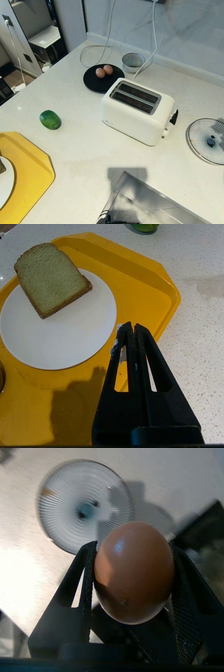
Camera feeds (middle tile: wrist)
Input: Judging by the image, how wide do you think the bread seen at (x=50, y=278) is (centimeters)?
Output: 10.1
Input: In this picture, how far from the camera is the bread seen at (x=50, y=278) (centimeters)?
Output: 35.9
